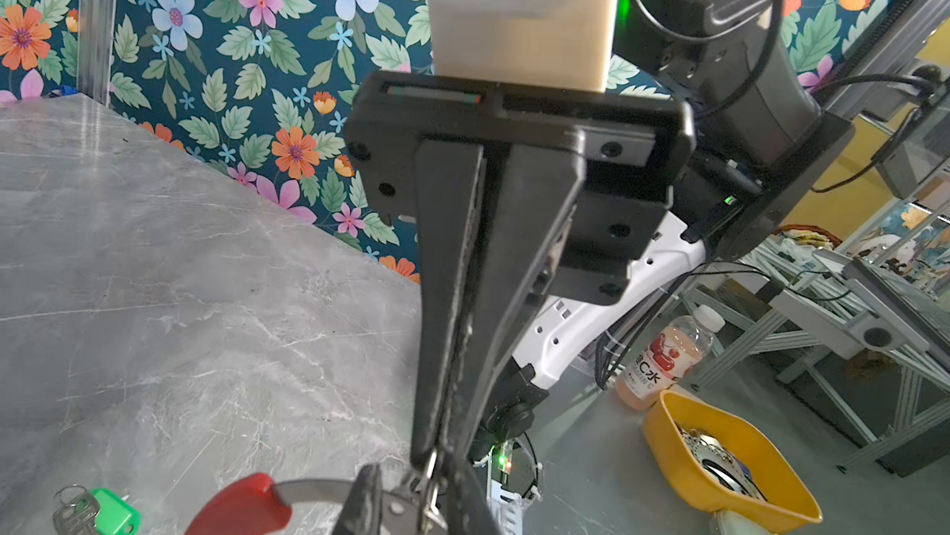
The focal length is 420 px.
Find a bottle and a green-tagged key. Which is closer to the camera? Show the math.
Bottle: at (683, 341), depth ≈ 65.4 cm
Green-tagged key: at (116, 522), depth ≈ 30.9 cm
Depths: 30.9 < 65.4
Answer: green-tagged key
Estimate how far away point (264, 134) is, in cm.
72.8
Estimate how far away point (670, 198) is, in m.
0.124
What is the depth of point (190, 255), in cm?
53.6
